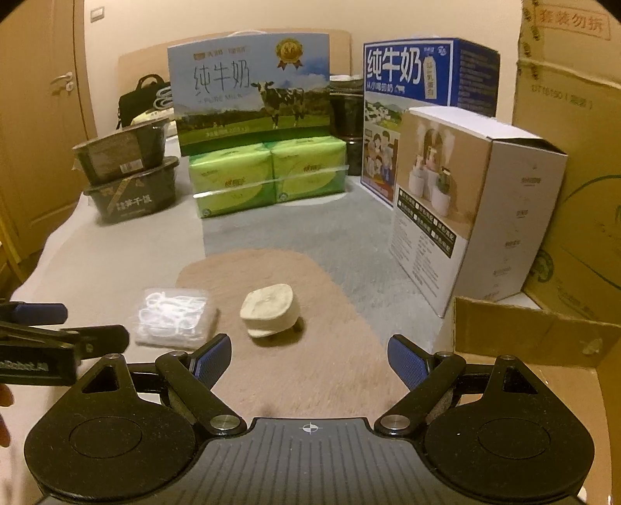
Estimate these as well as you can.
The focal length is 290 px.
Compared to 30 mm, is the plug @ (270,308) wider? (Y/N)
Y
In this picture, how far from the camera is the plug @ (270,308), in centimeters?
23.8 cm
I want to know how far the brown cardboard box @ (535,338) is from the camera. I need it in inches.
7.5 in
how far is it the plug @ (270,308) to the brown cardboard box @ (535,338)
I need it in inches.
9.3 in
